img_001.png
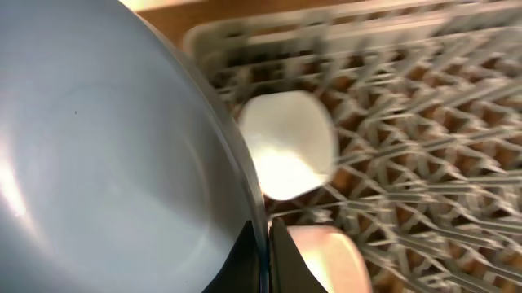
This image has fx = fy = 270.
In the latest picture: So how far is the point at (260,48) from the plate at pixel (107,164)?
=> 0.257 m
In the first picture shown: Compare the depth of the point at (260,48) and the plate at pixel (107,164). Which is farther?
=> the point at (260,48)
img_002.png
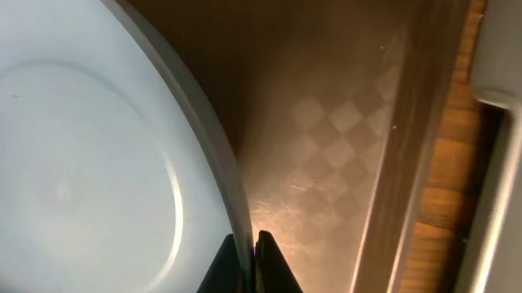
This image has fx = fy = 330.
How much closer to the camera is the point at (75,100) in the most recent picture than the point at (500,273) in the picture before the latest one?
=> 0.212 m
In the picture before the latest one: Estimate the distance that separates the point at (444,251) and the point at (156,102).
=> 0.383 m
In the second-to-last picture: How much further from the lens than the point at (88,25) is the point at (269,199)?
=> 0.229 m
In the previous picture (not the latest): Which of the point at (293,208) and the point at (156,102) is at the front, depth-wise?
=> the point at (156,102)
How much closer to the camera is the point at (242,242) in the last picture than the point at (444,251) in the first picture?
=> 0.245 m
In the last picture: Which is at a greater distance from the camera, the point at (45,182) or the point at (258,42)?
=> the point at (258,42)
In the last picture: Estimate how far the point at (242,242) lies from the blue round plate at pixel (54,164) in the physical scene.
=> 0.081 m
